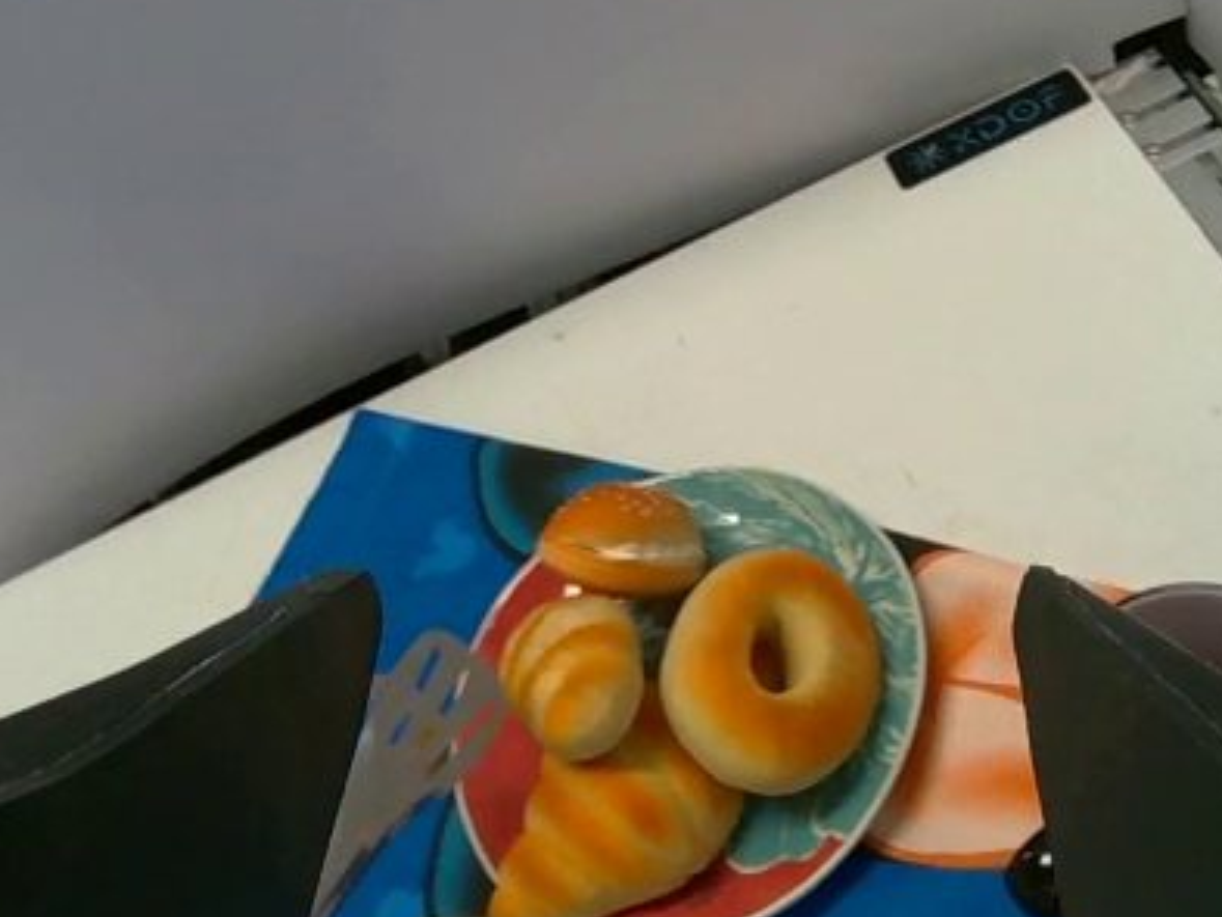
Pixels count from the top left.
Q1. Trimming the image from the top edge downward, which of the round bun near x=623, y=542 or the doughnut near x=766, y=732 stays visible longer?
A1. the doughnut

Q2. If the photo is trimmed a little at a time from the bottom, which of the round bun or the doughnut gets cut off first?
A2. the doughnut

